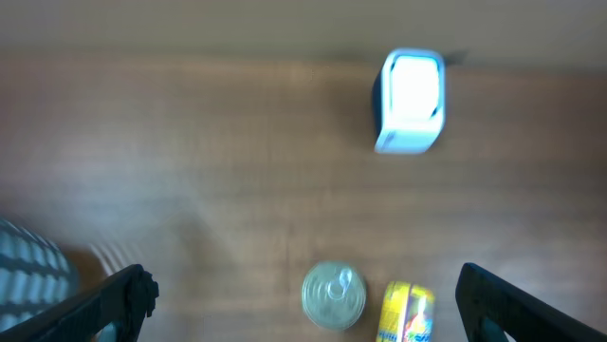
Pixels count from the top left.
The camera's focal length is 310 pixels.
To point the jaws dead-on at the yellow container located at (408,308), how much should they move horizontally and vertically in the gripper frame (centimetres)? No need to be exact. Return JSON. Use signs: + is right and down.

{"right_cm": 12, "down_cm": 22}

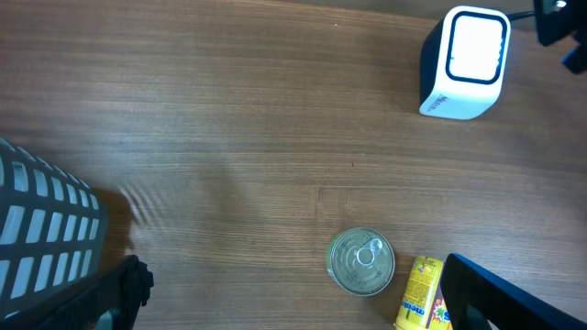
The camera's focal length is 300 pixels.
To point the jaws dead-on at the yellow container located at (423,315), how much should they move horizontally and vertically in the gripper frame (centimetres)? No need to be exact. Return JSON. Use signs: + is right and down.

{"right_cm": 14, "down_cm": 21}

